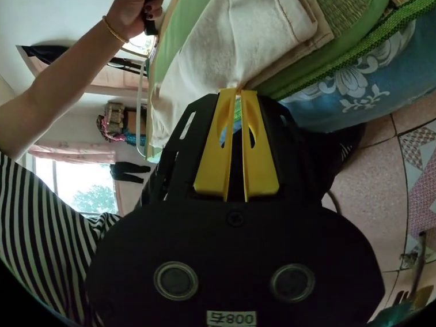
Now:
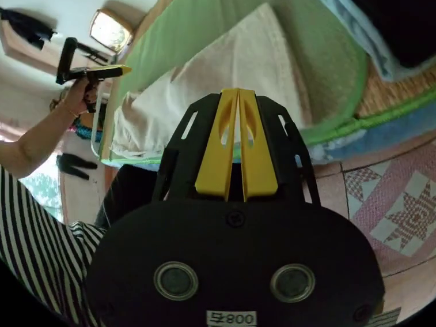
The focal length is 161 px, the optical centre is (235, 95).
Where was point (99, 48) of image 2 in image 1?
[131, 57]
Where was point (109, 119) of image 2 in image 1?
[149, 120]
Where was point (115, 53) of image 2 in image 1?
[146, 57]
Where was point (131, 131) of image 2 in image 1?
[163, 121]
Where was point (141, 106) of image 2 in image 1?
[166, 92]
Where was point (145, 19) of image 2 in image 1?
[165, 18]
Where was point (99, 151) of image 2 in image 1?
[145, 152]
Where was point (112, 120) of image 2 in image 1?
[150, 119]
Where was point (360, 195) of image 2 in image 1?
[418, 162]
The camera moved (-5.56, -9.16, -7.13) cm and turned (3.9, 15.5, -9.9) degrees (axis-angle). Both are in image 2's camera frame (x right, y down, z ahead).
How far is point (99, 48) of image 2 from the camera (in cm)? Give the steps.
Same point in image 1: (131, 57)
Lens distortion: too large to triangulate
Estimated depth ≈ 151.2 cm
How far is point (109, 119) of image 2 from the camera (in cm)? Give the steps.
Same point in image 1: (149, 120)
Lens distortion: too large to triangulate
Estimated depth ≈ 120.2 cm
